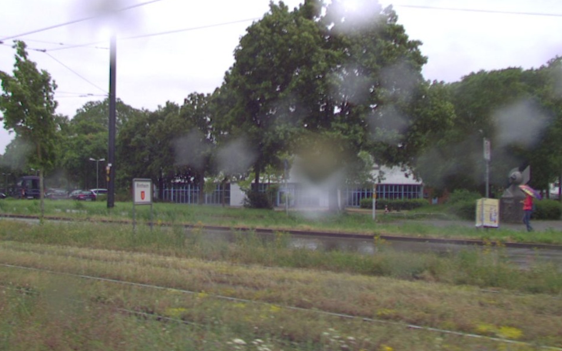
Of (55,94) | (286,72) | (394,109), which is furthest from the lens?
(286,72)

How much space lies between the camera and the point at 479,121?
52.4m

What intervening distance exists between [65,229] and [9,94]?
5668 millimetres

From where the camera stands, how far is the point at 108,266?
1071 cm

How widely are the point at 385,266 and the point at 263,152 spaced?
85.0ft

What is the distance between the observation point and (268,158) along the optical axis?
38.3 meters

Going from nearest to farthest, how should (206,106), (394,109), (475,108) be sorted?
(394,109)
(206,106)
(475,108)

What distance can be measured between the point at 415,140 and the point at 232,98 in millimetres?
11693

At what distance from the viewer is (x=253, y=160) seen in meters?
37.2

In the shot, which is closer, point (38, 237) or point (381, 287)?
point (381, 287)

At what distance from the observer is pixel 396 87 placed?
107ft

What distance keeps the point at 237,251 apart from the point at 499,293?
5.62 m

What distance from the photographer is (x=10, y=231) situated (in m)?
17.2

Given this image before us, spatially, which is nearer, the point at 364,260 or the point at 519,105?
the point at 364,260

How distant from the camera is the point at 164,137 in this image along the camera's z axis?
4845 centimetres

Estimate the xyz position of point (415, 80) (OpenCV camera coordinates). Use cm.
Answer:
(689, -479, 3153)

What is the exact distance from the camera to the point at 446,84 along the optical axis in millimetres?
34272

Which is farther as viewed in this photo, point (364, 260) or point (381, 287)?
point (364, 260)

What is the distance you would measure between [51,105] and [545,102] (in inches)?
2296

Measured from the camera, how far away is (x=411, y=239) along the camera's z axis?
18055 millimetres

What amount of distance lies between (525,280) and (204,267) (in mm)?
5351

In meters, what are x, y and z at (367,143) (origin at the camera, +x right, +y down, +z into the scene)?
(4.25, -1.58, 30.09)

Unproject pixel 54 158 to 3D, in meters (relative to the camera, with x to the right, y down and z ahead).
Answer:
(-7.76, -0.57, 19.42)
